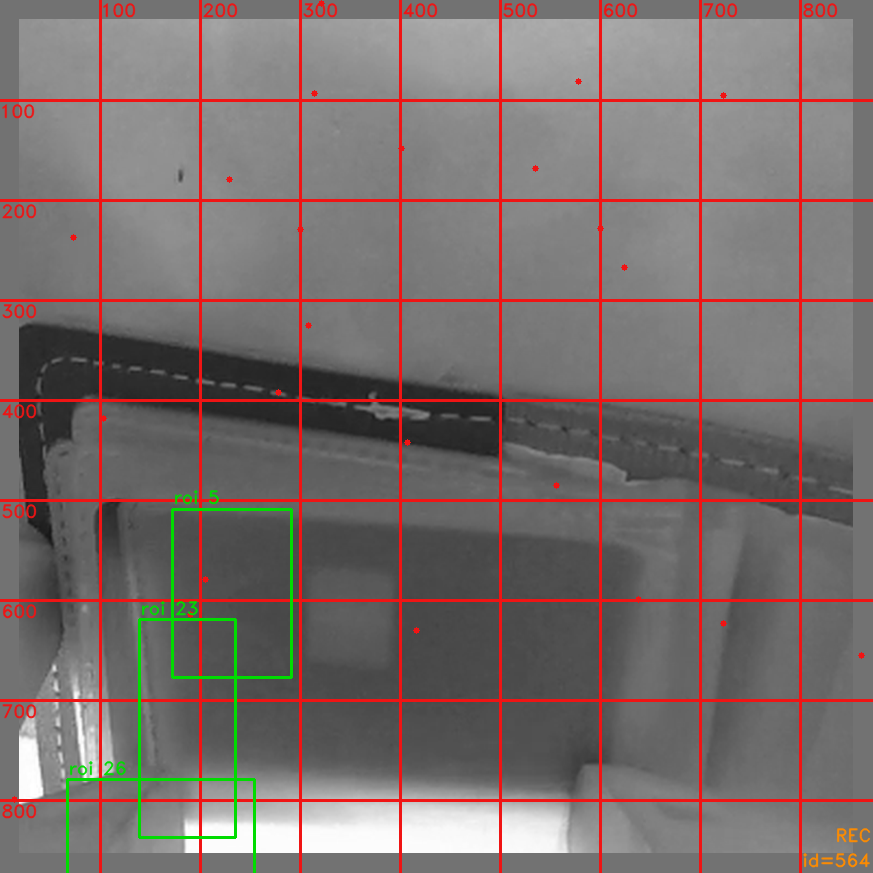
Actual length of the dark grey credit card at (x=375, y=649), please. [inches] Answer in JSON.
{"result_in": 2.3}
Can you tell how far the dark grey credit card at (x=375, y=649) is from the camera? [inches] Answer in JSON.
{"result_in": 3.7}
